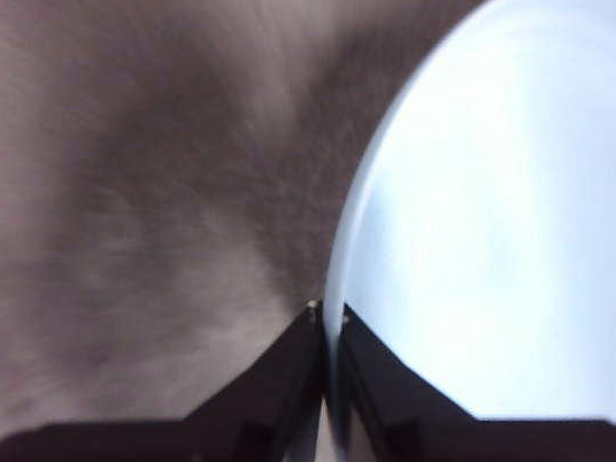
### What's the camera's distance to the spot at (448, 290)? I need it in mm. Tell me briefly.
The spot at (448, 290) has a depth from the camera of 169 millimetres.

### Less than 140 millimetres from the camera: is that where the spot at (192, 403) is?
no

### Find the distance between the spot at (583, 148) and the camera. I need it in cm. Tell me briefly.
The spot at (583, 148) sits 18.8 centimetres from the camera.

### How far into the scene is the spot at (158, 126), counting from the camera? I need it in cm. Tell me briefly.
From the viewpoint of this photo, the spot at (158, 126) is 19.6 centimetres away.

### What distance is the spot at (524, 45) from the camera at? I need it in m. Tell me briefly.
In this image, the depth of the spot at (524, 45) is roughly 0.162 metres.

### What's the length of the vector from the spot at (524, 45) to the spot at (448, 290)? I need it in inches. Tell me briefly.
The real-world distance between the spot at (524, 45) and the spot at (448, 290) is approximately 3.2 inches.

